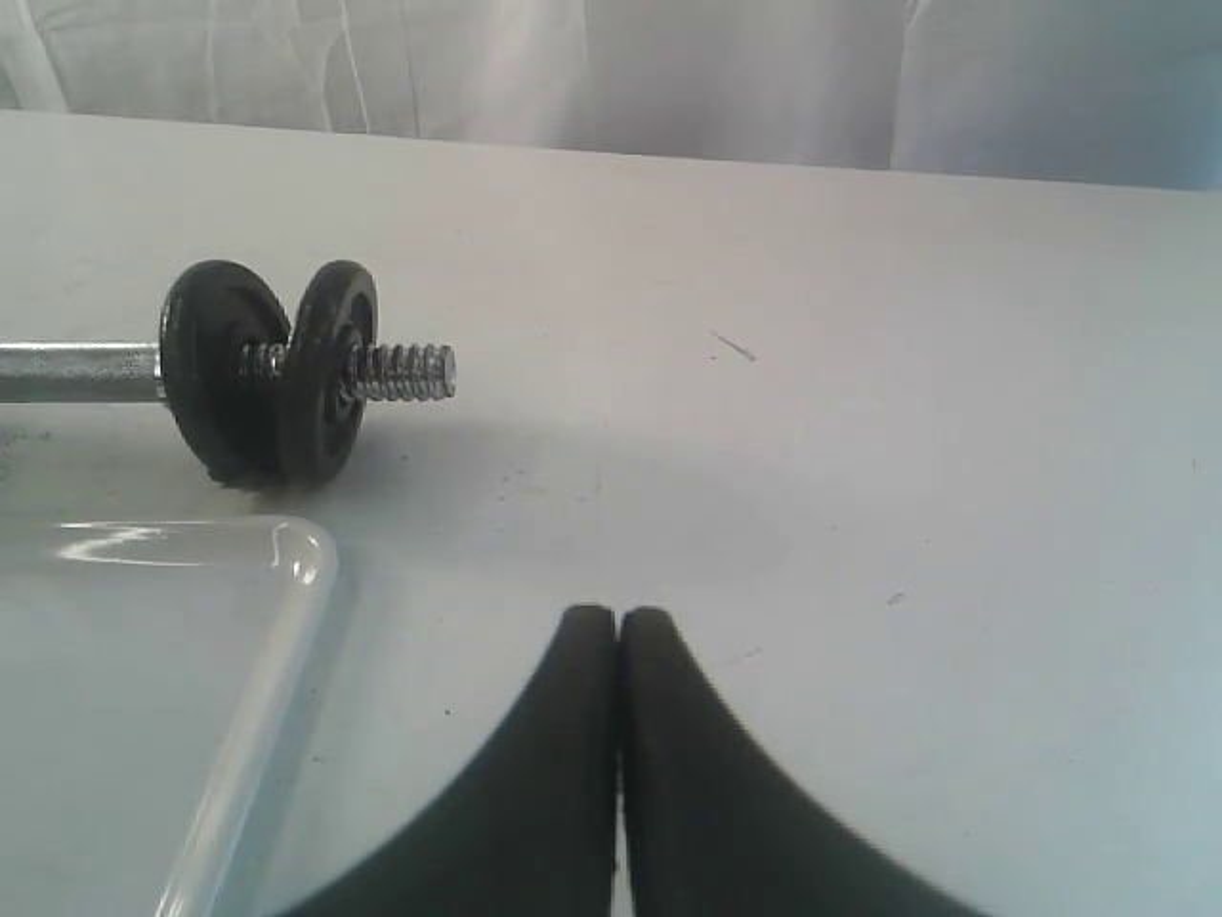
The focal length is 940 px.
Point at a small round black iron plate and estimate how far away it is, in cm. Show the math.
Pixel: (218, 310)
Edges: (215, 479), (229, 262)
Apparent size = sqrt((229 - 215)^2 + (479 - 262)^2) = 217 px
True size: about 8.4 cm
Distance from the camera = focal length * true size / apparent size = 940 * 8.4 / 217 = 36.4 cm
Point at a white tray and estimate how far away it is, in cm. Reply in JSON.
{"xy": [155, 640], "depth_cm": 33.2}
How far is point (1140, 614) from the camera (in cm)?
33.7
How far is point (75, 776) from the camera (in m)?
0.291
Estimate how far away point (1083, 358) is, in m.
0.470
